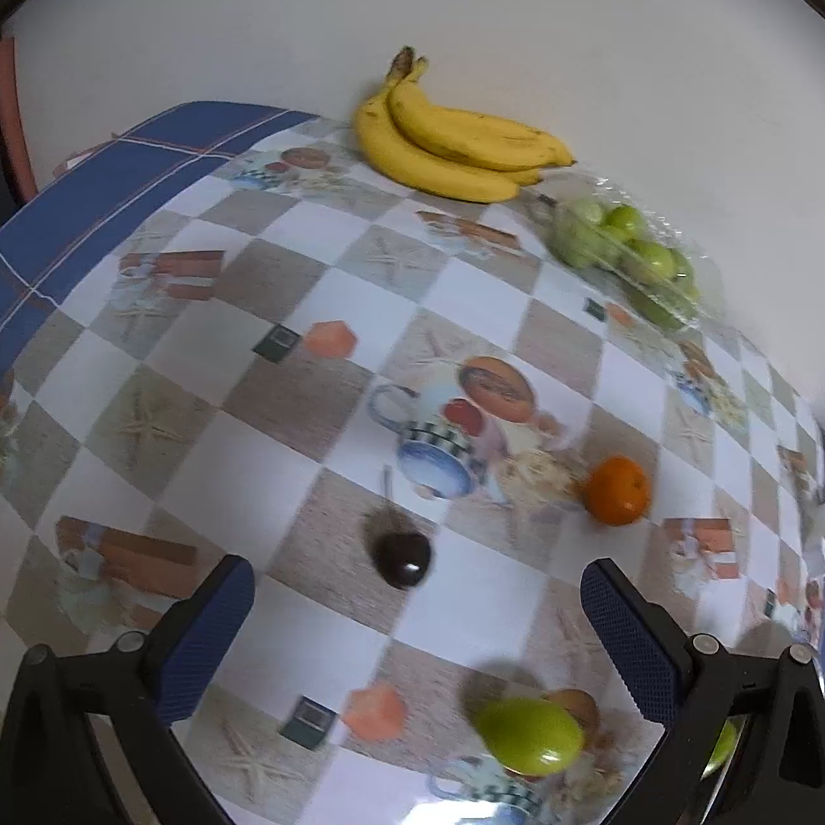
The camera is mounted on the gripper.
In terms of the image's left and right, which way does the dark cherry go to reach the green fruit at (533, 736)?
right
Does the width of the dark cherry fall short of 3.8 cm?
yes
in the photo, does the dark cherry have to go down or up to get to the green fruit at (533, 736)?
down
